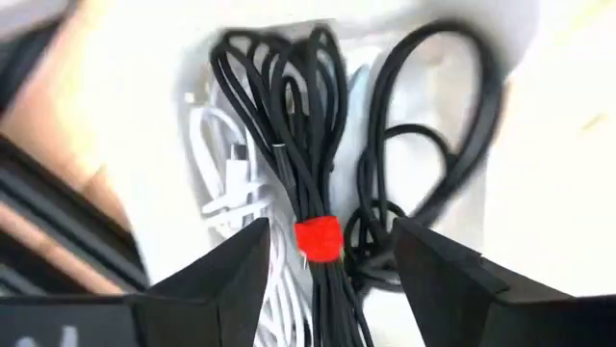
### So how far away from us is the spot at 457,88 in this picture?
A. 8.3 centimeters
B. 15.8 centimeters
B

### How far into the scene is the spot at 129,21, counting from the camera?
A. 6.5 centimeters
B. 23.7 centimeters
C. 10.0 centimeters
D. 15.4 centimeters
D

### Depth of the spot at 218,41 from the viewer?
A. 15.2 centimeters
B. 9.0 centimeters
A

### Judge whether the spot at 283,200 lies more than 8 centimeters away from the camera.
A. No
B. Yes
B

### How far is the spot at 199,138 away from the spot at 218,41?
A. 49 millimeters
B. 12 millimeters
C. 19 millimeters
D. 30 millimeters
A

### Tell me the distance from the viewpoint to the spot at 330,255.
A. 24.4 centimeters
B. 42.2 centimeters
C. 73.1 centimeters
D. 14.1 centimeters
D

